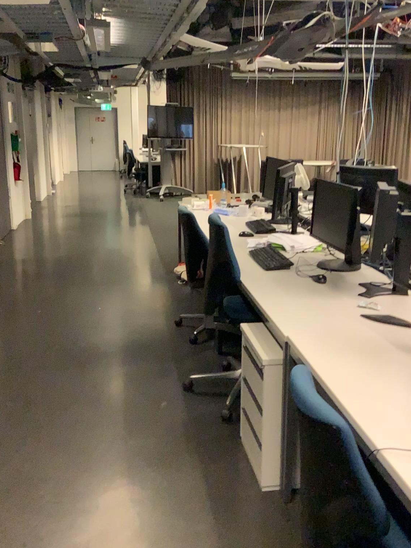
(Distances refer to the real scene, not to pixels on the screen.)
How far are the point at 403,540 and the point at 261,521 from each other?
0.96 metres

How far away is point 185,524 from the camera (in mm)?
2300

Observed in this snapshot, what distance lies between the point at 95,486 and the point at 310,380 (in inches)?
50.8

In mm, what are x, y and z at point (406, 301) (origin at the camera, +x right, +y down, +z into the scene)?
(922, 124, 2679)

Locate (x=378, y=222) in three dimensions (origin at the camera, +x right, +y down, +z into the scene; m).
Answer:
(0.87, -0.26, 2.92)

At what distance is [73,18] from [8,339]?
224cm

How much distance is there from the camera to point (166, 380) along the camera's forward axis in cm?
356

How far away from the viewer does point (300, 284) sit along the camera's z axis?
2956 millimetres

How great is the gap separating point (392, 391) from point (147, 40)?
2958mm

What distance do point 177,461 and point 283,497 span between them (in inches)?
20.5

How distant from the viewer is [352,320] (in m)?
2.44

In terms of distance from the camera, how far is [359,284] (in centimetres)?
294

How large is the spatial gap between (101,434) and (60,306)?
2.19 m

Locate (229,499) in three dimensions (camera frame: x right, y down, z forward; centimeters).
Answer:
(10, 95, 246)

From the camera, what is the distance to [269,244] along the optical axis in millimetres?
3922

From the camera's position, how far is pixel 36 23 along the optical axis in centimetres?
328

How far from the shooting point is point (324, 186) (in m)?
3.27

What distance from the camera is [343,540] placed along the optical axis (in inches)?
61.5
